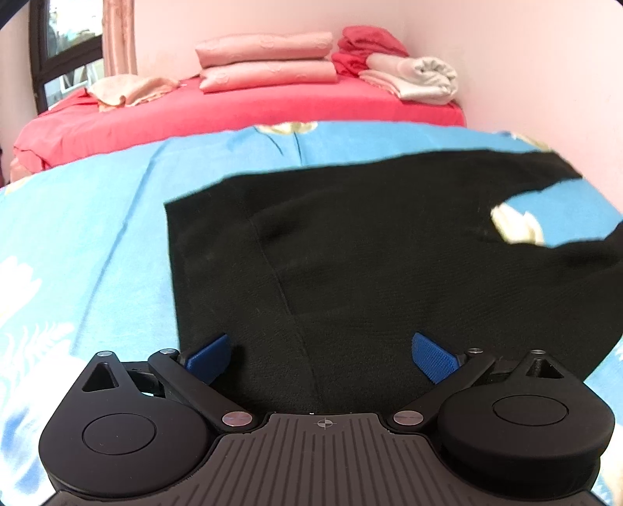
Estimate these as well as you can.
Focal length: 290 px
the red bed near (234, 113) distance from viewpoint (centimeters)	80.8
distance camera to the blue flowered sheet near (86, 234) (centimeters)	26.3
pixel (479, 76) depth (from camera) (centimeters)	84.6
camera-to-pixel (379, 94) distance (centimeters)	90.8
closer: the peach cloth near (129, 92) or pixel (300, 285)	pixel (300, 285)
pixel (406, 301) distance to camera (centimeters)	19.0
